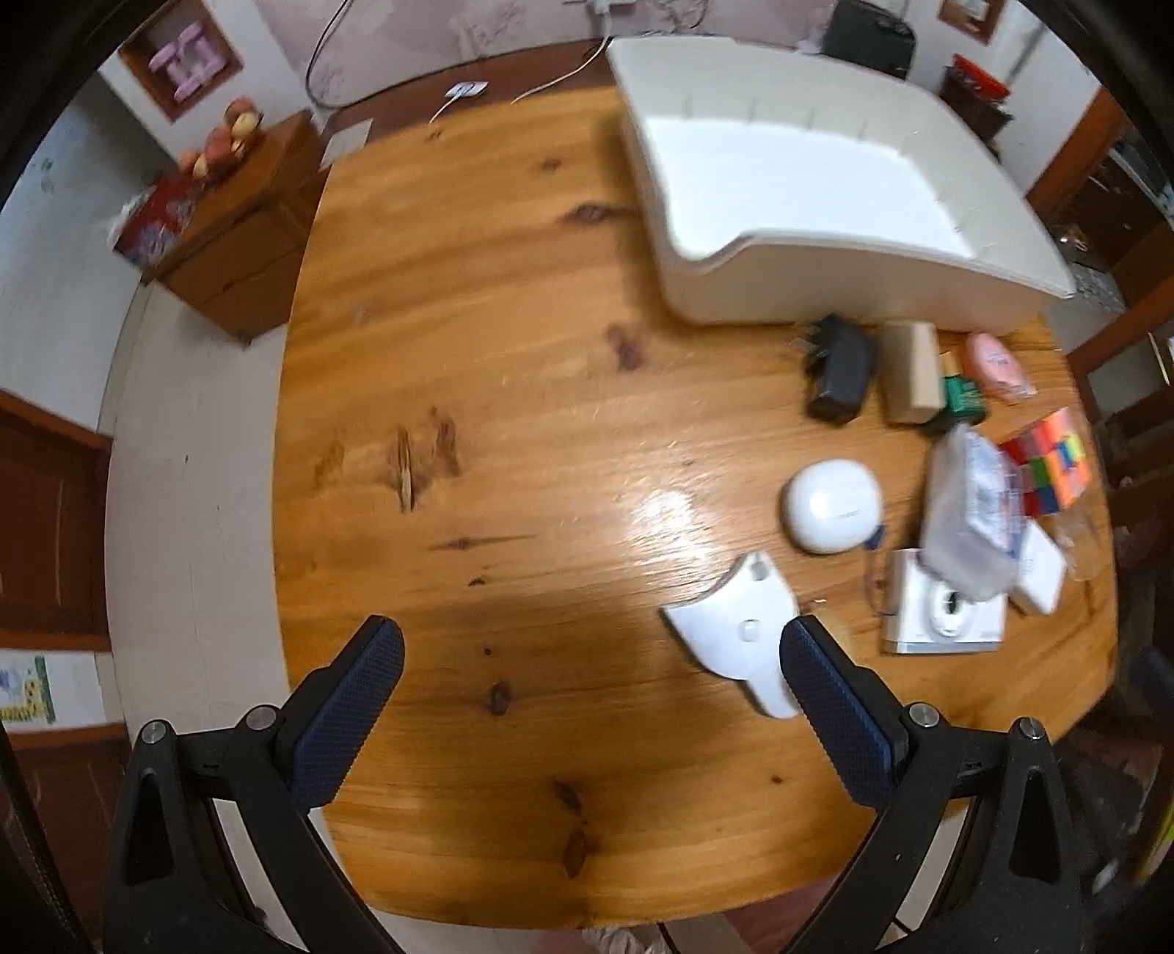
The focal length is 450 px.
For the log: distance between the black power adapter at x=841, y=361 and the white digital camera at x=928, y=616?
Close to 141 millimetres.
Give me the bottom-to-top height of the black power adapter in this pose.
I'd say 25 millimetres.
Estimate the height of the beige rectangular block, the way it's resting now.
It's 44 millimetres tall.
